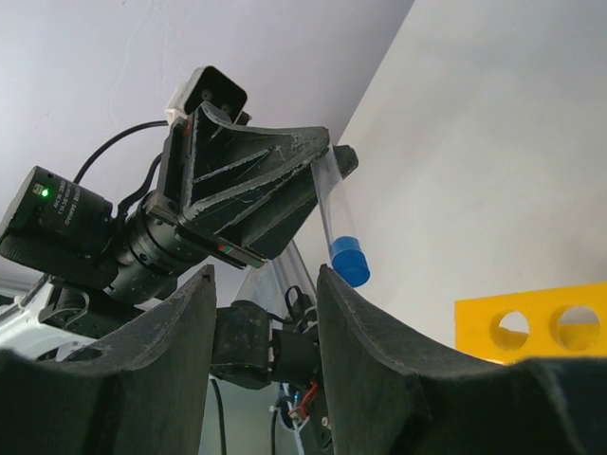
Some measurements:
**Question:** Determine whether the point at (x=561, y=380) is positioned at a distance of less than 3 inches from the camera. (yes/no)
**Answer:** yes

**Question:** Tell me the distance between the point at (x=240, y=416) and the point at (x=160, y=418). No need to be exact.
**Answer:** about 23 inches

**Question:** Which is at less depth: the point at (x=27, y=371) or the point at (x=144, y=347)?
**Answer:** the point at (x=27, y=371)

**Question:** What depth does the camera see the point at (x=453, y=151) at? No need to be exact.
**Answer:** about 17 inches

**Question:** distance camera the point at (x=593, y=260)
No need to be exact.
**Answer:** about 11 inches

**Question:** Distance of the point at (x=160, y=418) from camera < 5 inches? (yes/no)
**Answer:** yes

